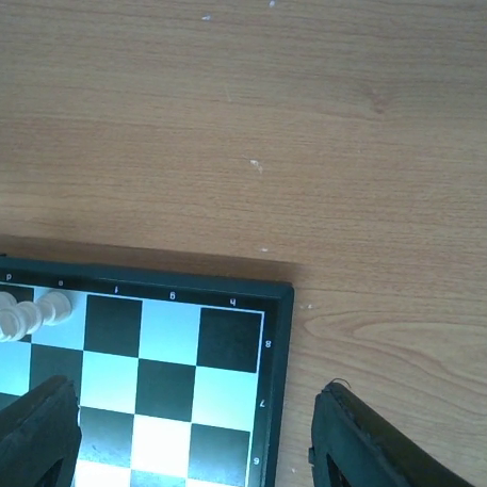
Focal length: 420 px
Q: What direction, left or right, puts the gripper in line with the board near [174, 357]?
A: Left.
Q: The board near [174, 357] — how far ahead of the fingertips along the approach axis in inches?
A: About 4.1 inches.
